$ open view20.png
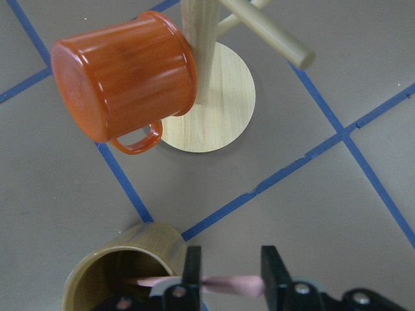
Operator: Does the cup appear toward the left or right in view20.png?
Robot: left
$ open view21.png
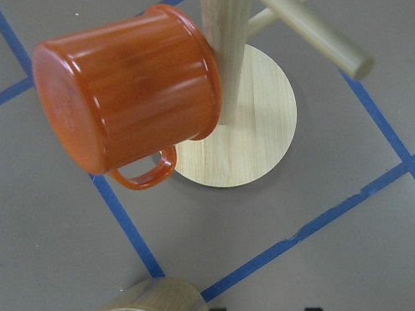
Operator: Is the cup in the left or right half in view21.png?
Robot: left
